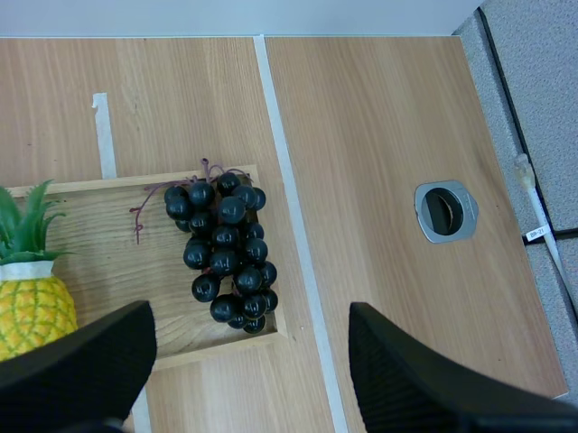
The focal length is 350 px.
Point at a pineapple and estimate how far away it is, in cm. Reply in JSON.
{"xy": [37, 304], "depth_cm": 23.1}
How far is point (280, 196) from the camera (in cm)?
35.0
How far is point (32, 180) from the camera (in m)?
0.299
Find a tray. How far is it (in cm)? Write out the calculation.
Position in the image: (111, 272)
Edge pixels: (143, 176), (185, 362)
Apparent size = √((185 − 143)² + (362 − 176)²) = 191 px
True size ≈ 16.0 cm
Distance = focal length × true size / apparent size = 350 × 16.0 / 191 = 29.3 cm
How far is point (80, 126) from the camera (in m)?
0.317
